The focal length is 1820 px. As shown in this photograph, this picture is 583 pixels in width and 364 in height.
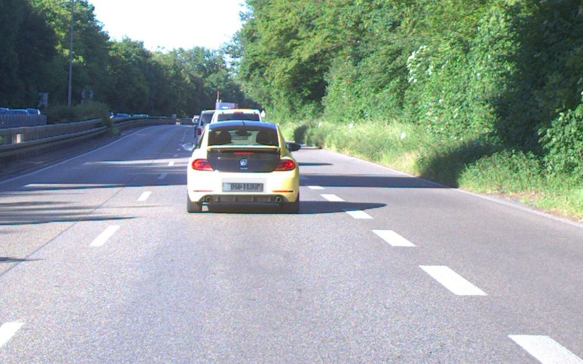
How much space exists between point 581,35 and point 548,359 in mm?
28968

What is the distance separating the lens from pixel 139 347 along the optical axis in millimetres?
12324

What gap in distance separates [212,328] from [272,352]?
1.45m

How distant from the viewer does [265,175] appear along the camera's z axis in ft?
89.7

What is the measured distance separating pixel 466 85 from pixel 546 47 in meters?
20.4

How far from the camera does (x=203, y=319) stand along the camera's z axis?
46.1ft

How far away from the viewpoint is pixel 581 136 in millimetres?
38163

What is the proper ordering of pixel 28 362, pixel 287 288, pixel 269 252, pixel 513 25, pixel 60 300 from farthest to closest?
pixel 513 25 > pixel 269 252 > pixel 287 288 > pixel 60 300 > pixel 28 362

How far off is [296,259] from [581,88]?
1983 centimetres

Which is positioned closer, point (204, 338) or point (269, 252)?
point (204, 338)

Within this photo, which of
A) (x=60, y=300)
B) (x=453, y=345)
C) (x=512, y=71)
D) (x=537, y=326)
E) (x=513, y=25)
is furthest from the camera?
(x=513, y=25)

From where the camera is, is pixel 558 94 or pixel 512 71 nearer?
pixel 558 94

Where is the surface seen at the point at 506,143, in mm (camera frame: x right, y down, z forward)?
(5049, -903, 42679)

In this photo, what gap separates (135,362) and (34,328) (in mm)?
1957

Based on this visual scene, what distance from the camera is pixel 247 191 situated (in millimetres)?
27537

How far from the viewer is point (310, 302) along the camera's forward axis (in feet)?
50.3

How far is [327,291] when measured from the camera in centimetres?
1626

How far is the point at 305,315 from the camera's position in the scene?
14.4 meters

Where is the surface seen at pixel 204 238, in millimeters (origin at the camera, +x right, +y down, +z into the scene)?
(-1097, 712, 22984)

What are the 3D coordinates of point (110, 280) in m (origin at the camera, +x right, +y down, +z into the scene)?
(-1.71, 0.92, 17.14)

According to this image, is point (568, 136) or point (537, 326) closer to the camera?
point (537, 326)

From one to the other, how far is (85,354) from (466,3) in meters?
43.2

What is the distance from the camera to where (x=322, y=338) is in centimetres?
1293
